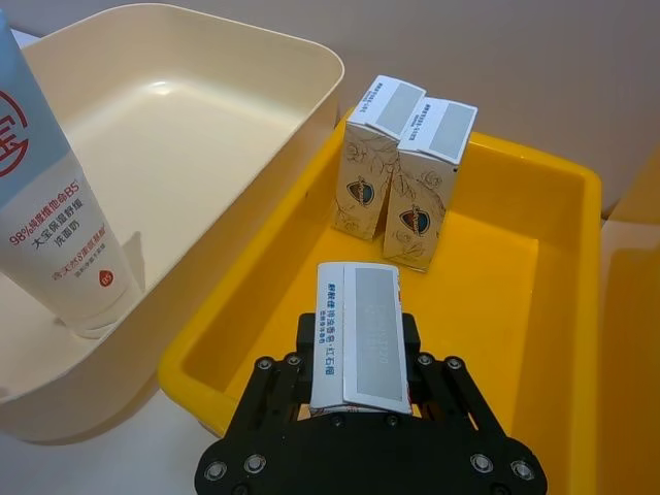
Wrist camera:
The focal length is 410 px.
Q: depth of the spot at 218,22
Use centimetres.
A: 37.4 cm
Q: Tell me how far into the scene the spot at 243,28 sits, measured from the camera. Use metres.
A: 0.367 m
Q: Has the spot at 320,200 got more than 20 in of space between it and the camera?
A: nope
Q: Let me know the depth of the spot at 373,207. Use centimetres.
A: 28.0 cm
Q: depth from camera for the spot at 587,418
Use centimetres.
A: 16.9 cm
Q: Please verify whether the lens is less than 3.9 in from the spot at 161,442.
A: nope
